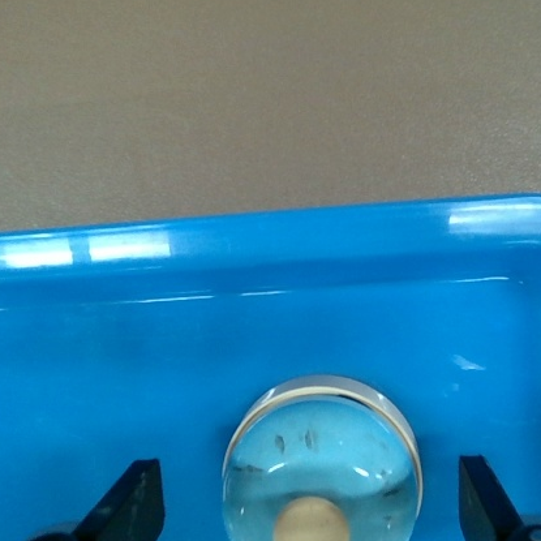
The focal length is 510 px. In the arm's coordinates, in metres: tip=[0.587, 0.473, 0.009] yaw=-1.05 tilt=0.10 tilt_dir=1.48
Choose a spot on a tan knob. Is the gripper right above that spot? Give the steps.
Tan knob: at (312, 537)
Where the gripper would land: (310, 465)
Offset right in the image ≈ 0.005 m
Offset up in the image ≈ -0.004 m
Image right, in the arm's axes = (cos(yaw), sin(yaw)) = (cos(-1.05), sin(-1.05)) = (0.498, -0.867)
Image up, in the arm's axes = (-sin(yaw), cos(yaw)) = (0.867, 0.498)
Move = offset right × image right + offset up × image up = 0.005 × (0.498, -0.867) + (-0.004) × (0.867, 0.498) = (-0.001, -0.006) m
Target = tip + move = (0.587, 0.473) + (-0.001, -0.006) = (0.586, 0.467) m
Length of the move = √((-0.001)² + (-0.006)²) = 0.006 m
Lined up (within 0.02 m)? 0.006 < 0.02, so yes
